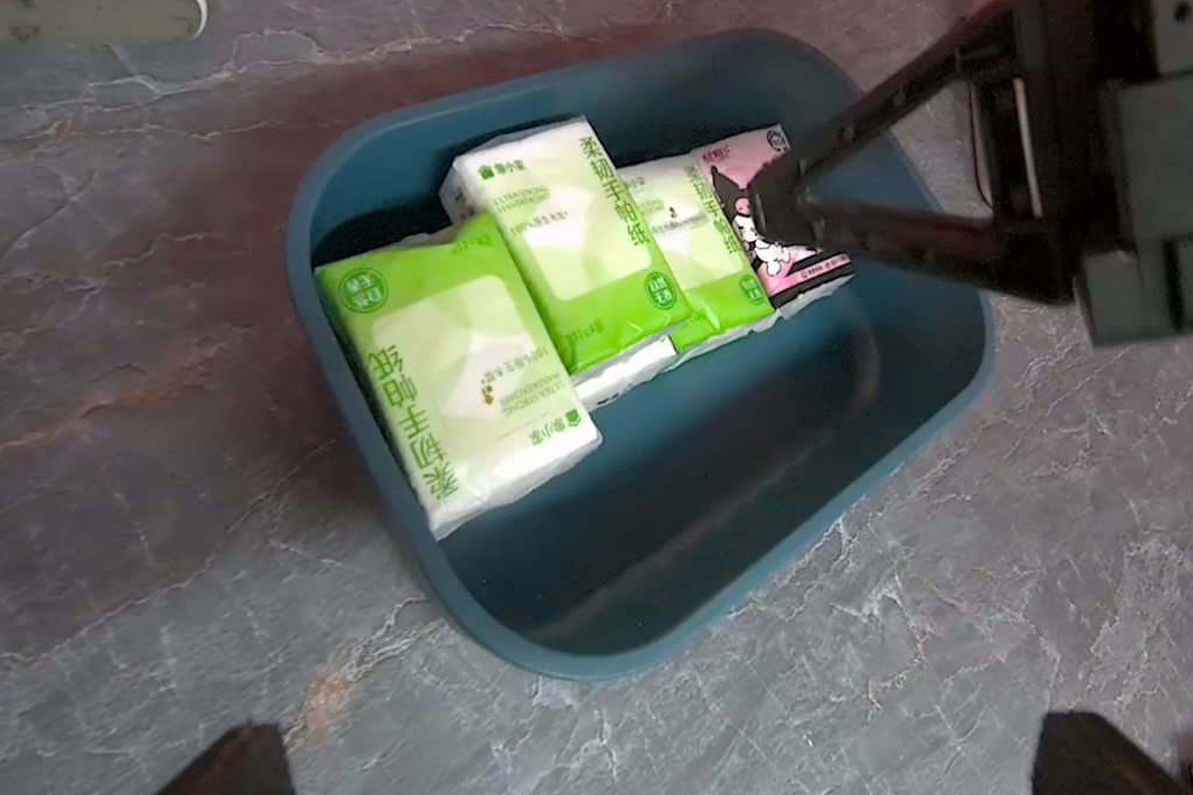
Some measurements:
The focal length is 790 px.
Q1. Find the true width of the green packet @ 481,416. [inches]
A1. 2 in

